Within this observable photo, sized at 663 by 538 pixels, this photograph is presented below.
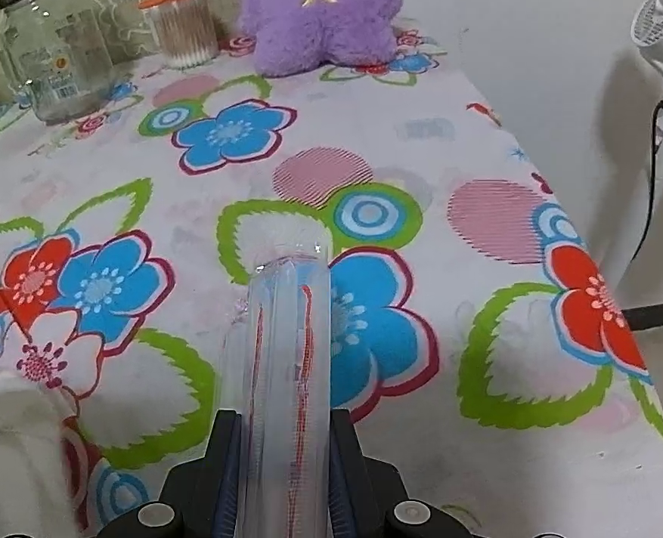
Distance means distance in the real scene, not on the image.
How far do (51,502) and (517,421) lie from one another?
0.497 feet

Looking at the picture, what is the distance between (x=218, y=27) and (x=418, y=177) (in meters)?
0.339

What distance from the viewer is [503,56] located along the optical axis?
1.634ft

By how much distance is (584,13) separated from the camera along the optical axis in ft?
1.485

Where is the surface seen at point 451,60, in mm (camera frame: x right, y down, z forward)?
(104, -176, 358)

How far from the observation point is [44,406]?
13.0 cm

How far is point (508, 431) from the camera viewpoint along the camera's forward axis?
0.141 m

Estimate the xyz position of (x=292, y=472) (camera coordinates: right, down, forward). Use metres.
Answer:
(-0.008, 0.047, 0.101)

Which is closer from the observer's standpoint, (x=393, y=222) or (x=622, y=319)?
(x=622, y=319)

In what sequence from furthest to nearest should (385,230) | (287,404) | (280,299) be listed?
(385,230) > (280,299) > (287,404)

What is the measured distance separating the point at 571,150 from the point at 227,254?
580 mm

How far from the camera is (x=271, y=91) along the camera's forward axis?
33.5 centimetres

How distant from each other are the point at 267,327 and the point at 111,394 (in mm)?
83

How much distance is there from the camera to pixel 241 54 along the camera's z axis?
405 millimetres

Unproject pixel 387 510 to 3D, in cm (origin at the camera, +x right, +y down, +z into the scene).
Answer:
(1.1, 4.5, 7.9)

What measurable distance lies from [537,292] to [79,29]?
0.394 metres

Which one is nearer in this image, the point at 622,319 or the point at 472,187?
the point at 622,319

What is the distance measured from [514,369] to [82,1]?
429mm

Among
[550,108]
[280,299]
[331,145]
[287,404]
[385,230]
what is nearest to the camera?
[287,404]

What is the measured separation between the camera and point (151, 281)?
20.3 cm

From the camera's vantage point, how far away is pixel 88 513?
0.418ft

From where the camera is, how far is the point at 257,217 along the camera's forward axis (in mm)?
228

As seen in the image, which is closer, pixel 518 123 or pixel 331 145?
pixel 331 145
